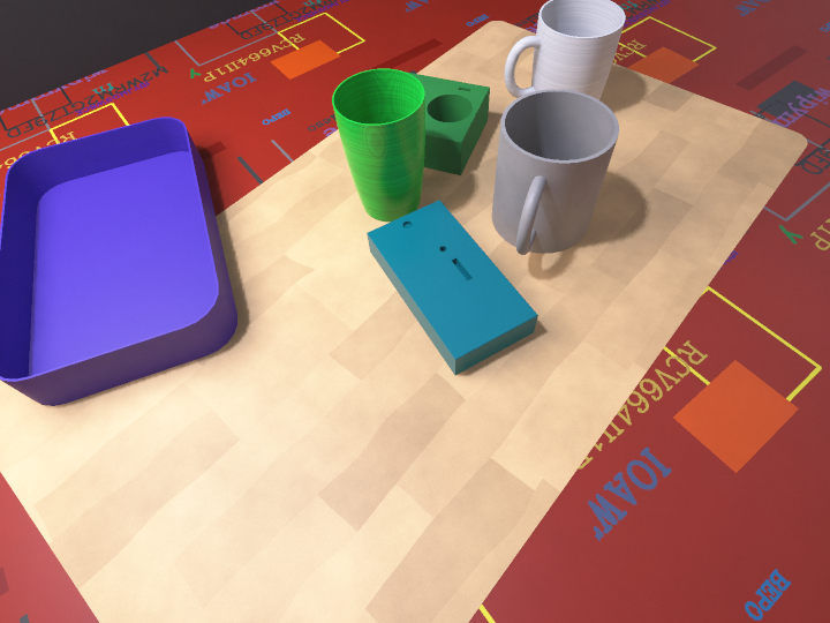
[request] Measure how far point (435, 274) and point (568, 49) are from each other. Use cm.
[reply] 25 centimeters
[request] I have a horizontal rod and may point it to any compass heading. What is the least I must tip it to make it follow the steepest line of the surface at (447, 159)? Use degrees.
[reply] 90 deg
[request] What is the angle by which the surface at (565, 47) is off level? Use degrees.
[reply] 90 deg
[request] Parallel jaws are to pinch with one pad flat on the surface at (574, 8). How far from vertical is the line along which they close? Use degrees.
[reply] 90 deg
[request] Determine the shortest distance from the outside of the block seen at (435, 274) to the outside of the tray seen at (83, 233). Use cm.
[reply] 12 centimeters
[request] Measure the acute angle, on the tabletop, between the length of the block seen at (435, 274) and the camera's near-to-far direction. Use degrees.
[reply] 25 deg
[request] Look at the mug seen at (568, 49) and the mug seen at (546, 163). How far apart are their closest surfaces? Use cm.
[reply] 9 centimeters
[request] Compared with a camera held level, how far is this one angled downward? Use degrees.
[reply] 57 deg
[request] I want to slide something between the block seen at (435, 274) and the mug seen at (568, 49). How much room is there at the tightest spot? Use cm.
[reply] 16 centimeters
